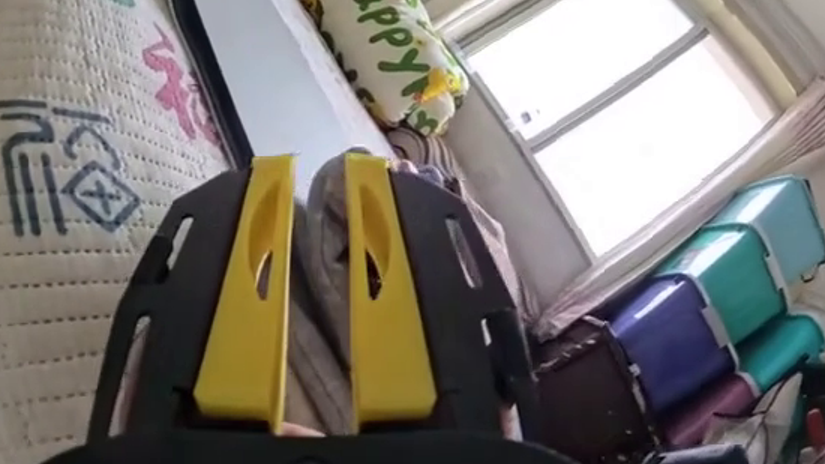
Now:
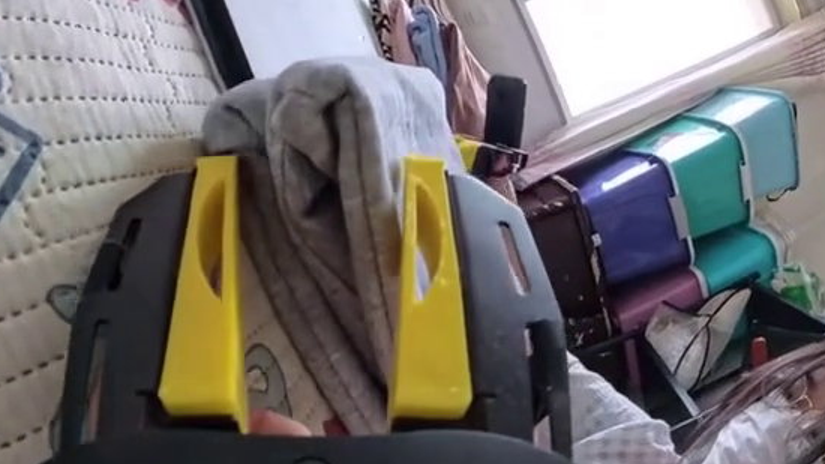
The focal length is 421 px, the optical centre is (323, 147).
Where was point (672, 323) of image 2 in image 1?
[727, 431]
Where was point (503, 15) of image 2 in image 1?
[514, 171]
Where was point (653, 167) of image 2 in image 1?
[680, 285]
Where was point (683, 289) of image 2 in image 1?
[733, 395]
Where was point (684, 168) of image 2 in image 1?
[712, 277]
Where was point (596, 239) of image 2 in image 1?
[634, 369]
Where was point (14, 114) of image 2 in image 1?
[126, 183]
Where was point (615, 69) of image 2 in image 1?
[631, 202]
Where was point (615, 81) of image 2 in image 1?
[633, 214]
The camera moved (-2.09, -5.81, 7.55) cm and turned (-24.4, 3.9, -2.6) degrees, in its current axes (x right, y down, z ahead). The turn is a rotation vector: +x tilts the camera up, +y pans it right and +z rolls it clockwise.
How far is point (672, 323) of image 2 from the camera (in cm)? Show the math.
In image 1: (727, 431)
Lens distortion: too large to triangulate
Estimated depth ≈ 100.3 cm
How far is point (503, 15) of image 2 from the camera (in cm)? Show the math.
In image 1: (514, 171)
Lens distortion: too large to triangulate
Estimated depth ≈ 184.8 cm
